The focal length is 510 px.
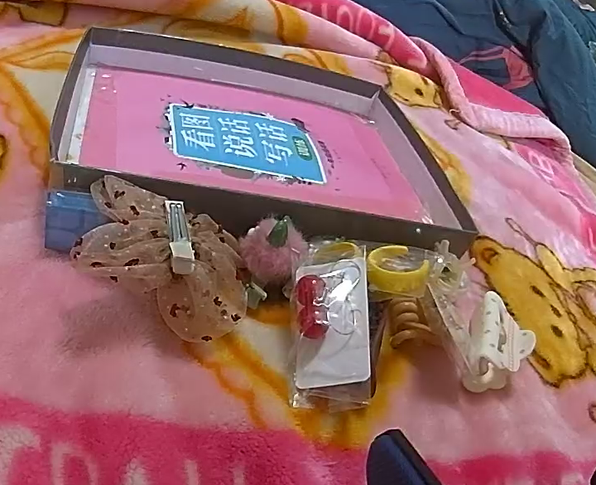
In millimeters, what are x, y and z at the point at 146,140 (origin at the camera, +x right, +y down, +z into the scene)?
(-110, -78, 364)

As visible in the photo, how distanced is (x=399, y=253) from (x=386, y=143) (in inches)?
9.30

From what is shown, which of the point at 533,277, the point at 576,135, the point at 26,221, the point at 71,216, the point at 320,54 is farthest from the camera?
the point at 576,135

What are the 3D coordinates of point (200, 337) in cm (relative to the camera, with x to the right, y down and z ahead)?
(-4.7, 4.7, 24.4)

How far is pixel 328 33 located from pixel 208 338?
1.658 ft

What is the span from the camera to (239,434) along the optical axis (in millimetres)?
222

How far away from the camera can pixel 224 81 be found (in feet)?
1.58

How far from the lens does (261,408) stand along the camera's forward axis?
9.26 inches

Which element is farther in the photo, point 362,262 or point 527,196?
point 527,196

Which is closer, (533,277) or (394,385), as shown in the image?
(394,385)

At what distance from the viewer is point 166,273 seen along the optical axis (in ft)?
0.75

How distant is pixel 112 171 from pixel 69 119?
10.2 centimetres

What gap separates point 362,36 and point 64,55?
0.41m

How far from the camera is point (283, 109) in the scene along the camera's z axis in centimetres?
48.5

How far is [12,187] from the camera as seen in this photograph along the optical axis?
0.29m

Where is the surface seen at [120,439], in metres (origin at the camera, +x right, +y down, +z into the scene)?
(-0.074, 0.085, 0.197)

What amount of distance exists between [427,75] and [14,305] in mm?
629

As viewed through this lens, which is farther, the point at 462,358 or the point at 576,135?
the point at 576,135

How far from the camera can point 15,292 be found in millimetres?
227

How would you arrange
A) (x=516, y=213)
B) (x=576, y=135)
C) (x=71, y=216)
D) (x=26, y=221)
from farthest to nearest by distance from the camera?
1. (x=576, y=135)
2. (x=516, y=213)
3. (x=26, y=221)
4. (x=71, y=216)

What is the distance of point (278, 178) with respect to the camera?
1.283ft

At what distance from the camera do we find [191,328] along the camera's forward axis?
24.0 cm

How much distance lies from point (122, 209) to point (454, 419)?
221 millimetres
